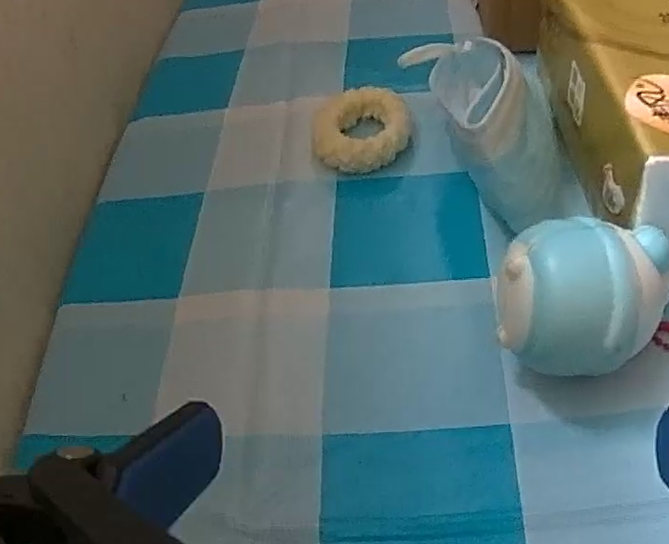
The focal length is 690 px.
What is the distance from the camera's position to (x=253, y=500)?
0.19 metres

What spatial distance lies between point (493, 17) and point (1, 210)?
234mm

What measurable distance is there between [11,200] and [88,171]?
0.215 ft

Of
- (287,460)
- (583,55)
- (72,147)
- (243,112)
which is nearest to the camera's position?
(287,460)

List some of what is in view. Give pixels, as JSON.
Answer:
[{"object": "cream fluffy hair ring", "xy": [363, 130]}]

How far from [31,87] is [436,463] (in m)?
0.20

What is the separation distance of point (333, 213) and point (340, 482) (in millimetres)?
110

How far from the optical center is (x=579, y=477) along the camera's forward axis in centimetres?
17.9

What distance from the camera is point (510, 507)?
17.7 centimetres

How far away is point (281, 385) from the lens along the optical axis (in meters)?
0.22

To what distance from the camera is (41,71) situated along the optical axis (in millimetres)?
248

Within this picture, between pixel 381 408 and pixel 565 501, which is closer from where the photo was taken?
pixel 565 501

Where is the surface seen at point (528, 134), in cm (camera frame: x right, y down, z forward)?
(6.4, -4.6, 21.9)

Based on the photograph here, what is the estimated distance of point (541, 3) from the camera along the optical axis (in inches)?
10.65

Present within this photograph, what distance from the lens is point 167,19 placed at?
389mm

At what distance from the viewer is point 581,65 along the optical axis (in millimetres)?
227

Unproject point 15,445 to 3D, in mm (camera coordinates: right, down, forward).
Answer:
(-112, 60, 216)

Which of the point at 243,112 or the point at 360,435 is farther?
the point at 243,112
